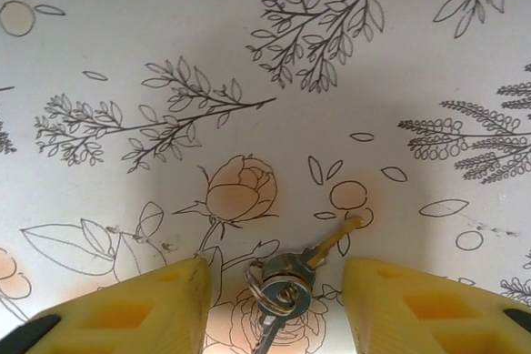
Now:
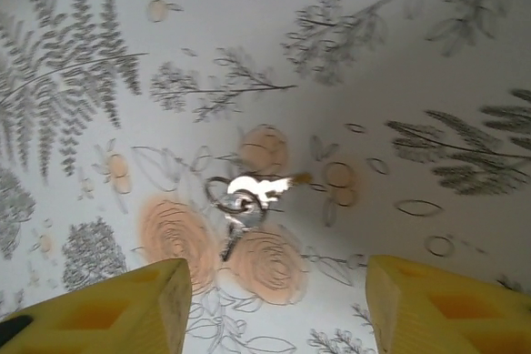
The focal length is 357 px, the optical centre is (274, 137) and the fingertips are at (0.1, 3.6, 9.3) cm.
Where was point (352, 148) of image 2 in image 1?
[361, 161]
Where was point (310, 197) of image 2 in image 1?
[318, 228]
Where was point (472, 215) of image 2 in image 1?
[498, 201]
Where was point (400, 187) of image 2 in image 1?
[421, 190]
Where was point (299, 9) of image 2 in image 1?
out of view
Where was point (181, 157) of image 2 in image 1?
[113, 225]
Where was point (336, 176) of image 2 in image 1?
[347, 196]
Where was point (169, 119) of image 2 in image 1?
[80, 177]
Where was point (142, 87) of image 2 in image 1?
[14, 140]
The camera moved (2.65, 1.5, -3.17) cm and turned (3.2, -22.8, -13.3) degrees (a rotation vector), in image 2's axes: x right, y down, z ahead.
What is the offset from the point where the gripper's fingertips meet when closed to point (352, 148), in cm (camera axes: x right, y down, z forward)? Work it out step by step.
Match in image 1: (361, 161)
Lens distortion: small
Corrected for the turn = (361, 161) rotated by (-3.2, 22.8, 13.3) degrees = (525, 231)
Disparity in x = 525 - 352 = 173 px
Pixels from centre = 525 - 274 = 251 px
Depth = (focal length * move right - pixels from centre * move ahead) / disparity = (357 * 2.65 - 251 * (-3.17)) / 173 = (946.05 - (-795.67)) / 173 = 1741.72 / 173 = 10.1 cm
Right of the camera = (x - centre x) * depth / focal length = (352 - 274) * 10.1 / 357 = 2.2 cm
Down from the camera = (y - centre y) * depth / focal length = (148 - 137) * 10.1 / 357 = 0.3 cm
From the fingertips = (right, down, depth) - fingertips = (2.2, 0.3, 10.1) - (0.1, 3.6, 9.3) = (2.1, -3.3, 0.8) cm
Would the fingertips close on that exact spot? no
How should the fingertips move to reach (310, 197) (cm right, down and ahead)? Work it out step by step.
Match in image 1: (318, 228)
Lens distortion: small
Corrected for the turn = (318, 228) rotated by (-3.2, 22.8, 13.3) degrees = (450, 290)
Disparity in x = 450 - 310 = 140 px
Pixels from centre = 450 - 274 = 176 px
Depth = (focal length * move right - pixels from centre * move ahead) / disparity = (357 * 2.65 - 176 * (-3.17)) / 140 = (946.05 - (-557.92)) / 140 = 1503.97 / 140 = 10.7 cm
Right of the camera = (x - centre x) * depth / focal length = (310 - 274) * 10.7 / 357 = 1.1 cm
Down from the camera = (y - centre y) * depth / focal length = (197 - 137) * 10.7 / 357 = 1.8 cm
From the fingertips = (right, down, depth) - fingertips = (1.1, 1.8, 10.7) - (0.1, 3.6, 9.3) = (1.0, -1.8, 1.4) cm
Would the fingertips close on that exact spot? no
